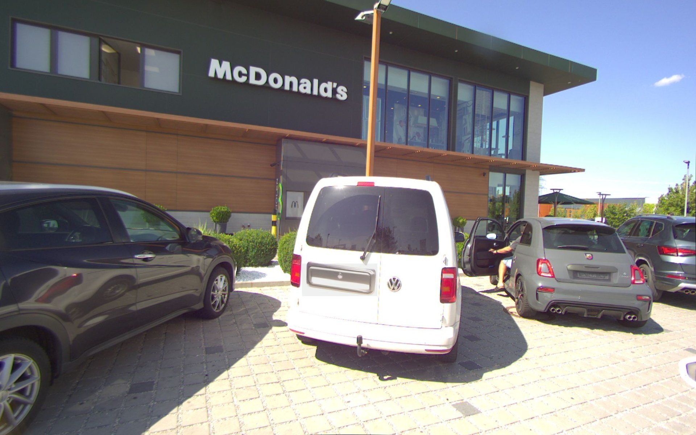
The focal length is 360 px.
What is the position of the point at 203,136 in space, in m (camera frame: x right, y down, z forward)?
(-5.45, -2.97, 13.19)

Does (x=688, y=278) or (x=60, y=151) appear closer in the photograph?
(x=688, y=278)

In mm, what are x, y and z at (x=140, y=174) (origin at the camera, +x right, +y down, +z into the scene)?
(-7329, -1536, 12414)

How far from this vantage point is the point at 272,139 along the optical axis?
46.8ft

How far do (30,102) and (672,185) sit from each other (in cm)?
4465

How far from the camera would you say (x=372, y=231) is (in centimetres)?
314

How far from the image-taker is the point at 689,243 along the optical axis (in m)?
6.17

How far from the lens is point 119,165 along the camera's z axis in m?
12.1

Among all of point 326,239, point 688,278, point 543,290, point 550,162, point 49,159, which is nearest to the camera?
point 326,239

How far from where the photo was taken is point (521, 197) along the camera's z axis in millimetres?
20178

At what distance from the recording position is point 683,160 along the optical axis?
2730 centimetres

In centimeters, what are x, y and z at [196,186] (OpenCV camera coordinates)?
(-570, -121, 1318)

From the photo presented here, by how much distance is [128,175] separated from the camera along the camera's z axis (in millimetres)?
12295

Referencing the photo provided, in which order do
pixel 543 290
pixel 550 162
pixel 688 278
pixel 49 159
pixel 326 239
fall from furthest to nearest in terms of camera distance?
pixel 550 162 → pixel 49 159 → pixel 688 278 → pixel 543 290 → pixel 326 239

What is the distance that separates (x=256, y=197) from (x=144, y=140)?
13.9 feet

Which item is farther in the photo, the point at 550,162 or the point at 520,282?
the point at 550,162

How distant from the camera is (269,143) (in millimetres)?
14237

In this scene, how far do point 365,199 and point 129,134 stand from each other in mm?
12163

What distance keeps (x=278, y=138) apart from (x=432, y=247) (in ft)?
39.4

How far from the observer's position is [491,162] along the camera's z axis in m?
19.0

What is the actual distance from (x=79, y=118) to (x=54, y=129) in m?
0.78

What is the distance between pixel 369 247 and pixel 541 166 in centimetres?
1983

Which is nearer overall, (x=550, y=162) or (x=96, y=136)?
(x=96, y=136)
